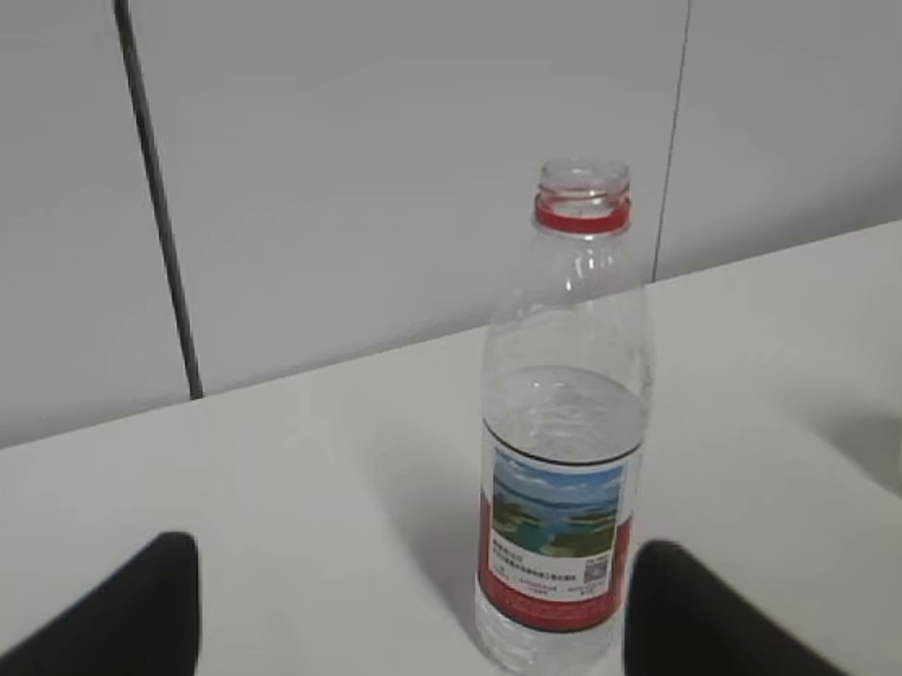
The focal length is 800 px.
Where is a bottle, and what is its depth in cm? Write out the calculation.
Position in the image: (565, 401)
Edge pixels: (483, 417), (647, 423)
Size in the image = √((647 − 483)² + (423 − 417)²) = 164 px
Real size ≈ 5.8 cm
Depth = focal length × real size / size in the image = 800 × 5.8 / 164 = 28.3 cm
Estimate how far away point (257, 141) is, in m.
0.498
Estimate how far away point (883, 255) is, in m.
0.711
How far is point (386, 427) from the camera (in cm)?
51.6
